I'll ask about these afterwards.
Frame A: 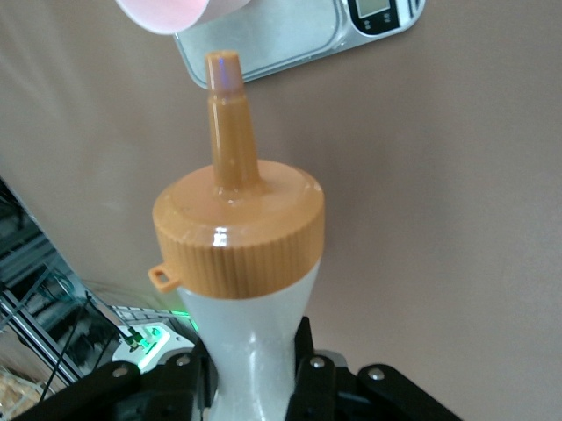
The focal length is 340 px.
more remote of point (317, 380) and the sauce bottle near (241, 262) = point (317, 380)
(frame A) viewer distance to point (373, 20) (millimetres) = 250
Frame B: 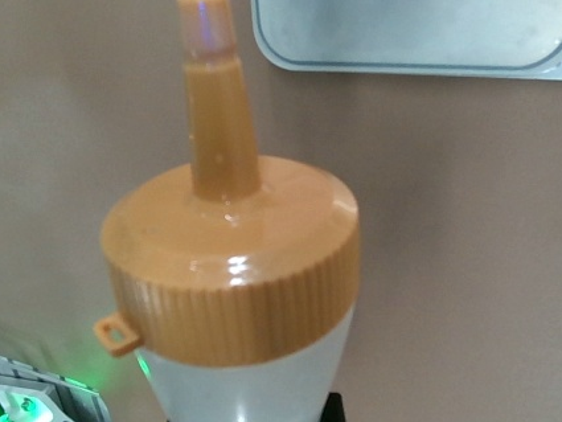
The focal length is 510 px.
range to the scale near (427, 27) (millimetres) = 225
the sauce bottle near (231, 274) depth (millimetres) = 81
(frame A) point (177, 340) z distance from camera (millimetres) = 635
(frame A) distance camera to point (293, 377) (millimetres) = 126
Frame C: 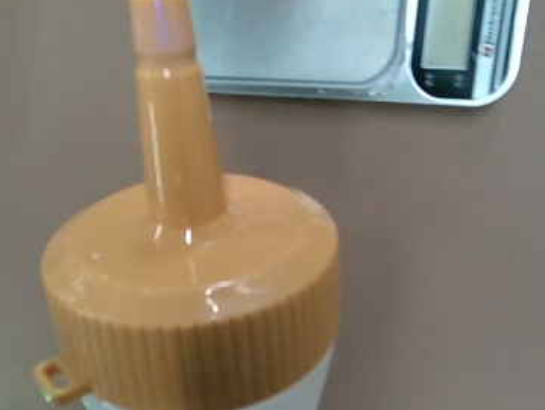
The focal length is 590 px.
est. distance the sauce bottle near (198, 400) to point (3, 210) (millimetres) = 398
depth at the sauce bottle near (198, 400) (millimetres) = 87
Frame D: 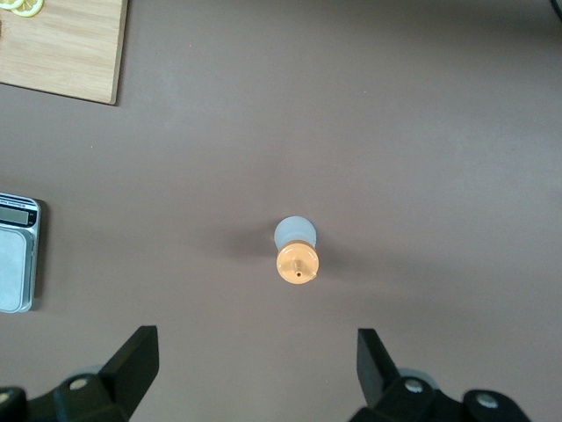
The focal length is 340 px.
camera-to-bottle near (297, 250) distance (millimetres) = 423
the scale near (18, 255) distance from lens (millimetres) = 560
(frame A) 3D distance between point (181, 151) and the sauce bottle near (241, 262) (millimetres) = 359
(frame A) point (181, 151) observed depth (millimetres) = 413
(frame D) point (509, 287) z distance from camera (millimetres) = 592
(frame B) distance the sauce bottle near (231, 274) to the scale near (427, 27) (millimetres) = 184
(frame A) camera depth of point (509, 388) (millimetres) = 421
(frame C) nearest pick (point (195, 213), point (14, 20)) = point (195, 213)
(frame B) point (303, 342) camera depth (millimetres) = 89
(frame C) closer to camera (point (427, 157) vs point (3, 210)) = point (427, 157)
